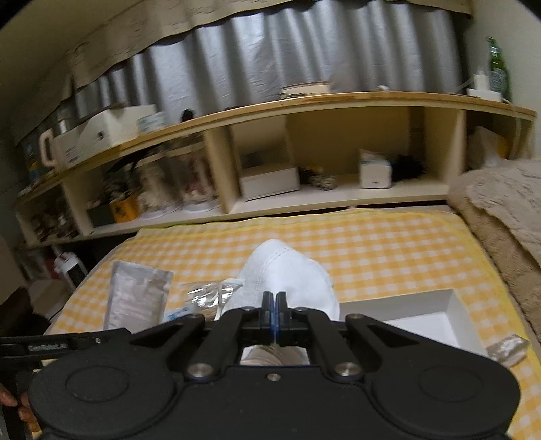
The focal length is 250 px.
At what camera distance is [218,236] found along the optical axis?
25.87 inches

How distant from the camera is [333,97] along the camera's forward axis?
518 millimetres

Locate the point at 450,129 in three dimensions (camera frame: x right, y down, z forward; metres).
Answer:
(0.506, -0.306, 0.554)

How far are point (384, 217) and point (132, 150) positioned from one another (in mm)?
738

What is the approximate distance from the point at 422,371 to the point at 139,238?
83.1cm

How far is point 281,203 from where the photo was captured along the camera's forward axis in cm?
71.5

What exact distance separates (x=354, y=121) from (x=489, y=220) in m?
0.542

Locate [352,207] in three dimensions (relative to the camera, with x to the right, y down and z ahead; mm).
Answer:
(206, -72, 655)

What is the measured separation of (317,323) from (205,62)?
999mm

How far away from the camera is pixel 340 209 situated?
2.182 feet

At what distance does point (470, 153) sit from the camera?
65.9 cm

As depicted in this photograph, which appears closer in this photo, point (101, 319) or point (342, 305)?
point (342, 305)

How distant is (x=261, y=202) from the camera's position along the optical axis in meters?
0.750

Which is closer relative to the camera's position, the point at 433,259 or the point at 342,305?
the point at 342,305

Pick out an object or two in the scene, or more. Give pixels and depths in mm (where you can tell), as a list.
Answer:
- white fabric mask (287,271)
- white box (453,305): 313 mm

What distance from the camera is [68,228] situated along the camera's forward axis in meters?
0.885

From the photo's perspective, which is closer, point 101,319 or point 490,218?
point 490,218

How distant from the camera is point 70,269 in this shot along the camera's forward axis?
0.718 metres
